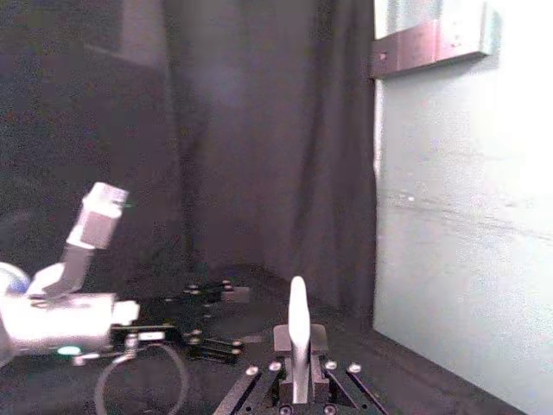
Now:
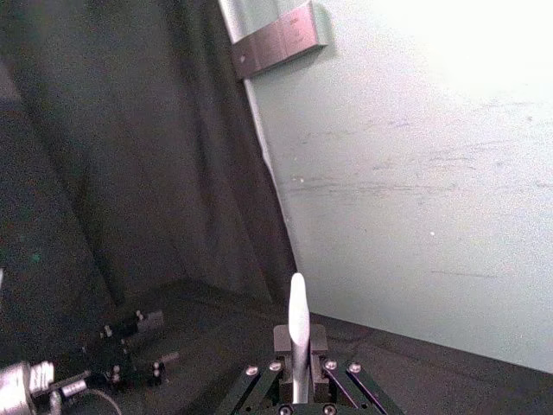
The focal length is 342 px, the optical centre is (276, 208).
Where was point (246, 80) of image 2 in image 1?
[379, 80]
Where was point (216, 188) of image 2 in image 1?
[317, 184]
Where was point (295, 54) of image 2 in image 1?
[446, 60]
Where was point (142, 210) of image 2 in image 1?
[240, 185]
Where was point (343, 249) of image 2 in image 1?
[436, 286]
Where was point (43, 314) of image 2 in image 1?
[127, 257]
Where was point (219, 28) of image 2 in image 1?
[367, 19]
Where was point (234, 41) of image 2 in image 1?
[379, 36]
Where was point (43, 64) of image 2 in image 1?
[194, 22]
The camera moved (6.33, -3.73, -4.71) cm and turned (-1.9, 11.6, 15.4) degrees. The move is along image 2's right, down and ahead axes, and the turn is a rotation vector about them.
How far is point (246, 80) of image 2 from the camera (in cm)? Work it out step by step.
Same point in image 1: (379, 80)
Lens distortion: small
Corrected for the turn = (379, 80) rotated by (1.9, -11.6, -15.4) degrees = (271, 58)
Parallax in x = 271 − 246 = 25 px
Pixels from centre = 271 − 276 = -5 px
Depth = (focal length × move right − pixels from centre × move ahead) ÷ parallax = (342 × 6.33 − (-5) × (-4.71)) ÷ 25 = (2164.86 − 23.55) ÷ 25 = 2141.31 ÷ 25 = 85.7 cm
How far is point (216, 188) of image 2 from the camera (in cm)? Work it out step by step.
Same point in image 1: (317, 184)
Lens distortion: small
Corrected for the turn = (317, 184) rotated by (1.9, -11.6, -15.4) degrees = (239, 172)
Parallax in x = 239 − 216 = 23 px
Pixels from centre = 239 − 276 = -37 px
Depth = (focal length × move right − pixels from centre × move ahead) ÷ parallax = (342 × 6.33 − (-37) × (-4.71)) ÷ 23 = (2164.86 − 174.27) ÷ 23 = 1990.59 ÷ 23 = 86.5 cm
